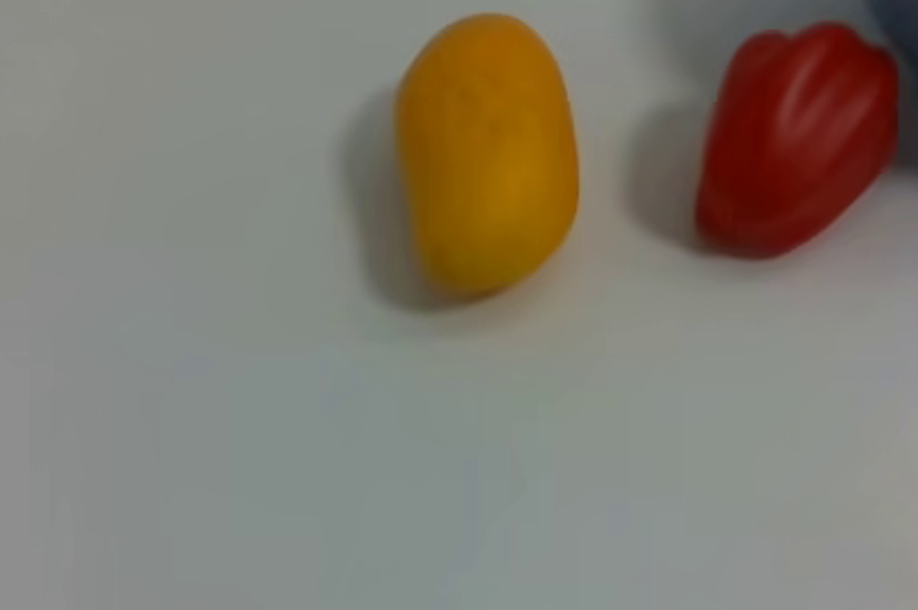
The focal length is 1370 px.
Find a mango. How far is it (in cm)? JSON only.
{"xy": [480, 105], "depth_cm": 40.4}
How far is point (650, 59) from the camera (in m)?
0.51
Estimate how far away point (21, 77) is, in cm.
49.3
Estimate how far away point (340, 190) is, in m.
0.46
